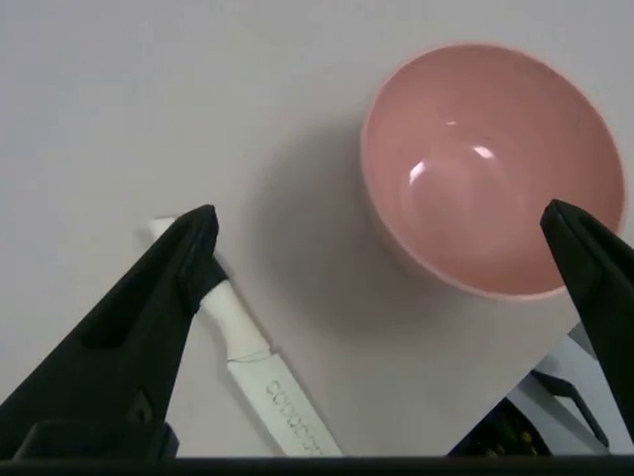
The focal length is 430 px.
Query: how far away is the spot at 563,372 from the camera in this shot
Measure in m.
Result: 0.886 m
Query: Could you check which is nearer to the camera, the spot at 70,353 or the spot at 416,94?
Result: The spot at 70,353
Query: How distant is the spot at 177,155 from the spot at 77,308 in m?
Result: 0.113 m
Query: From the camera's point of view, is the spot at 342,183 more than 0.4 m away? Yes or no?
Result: No
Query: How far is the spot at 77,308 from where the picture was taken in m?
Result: 0.266 m
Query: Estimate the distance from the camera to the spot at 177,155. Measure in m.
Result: 0.300 m
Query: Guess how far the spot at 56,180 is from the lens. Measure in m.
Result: 0.291 m
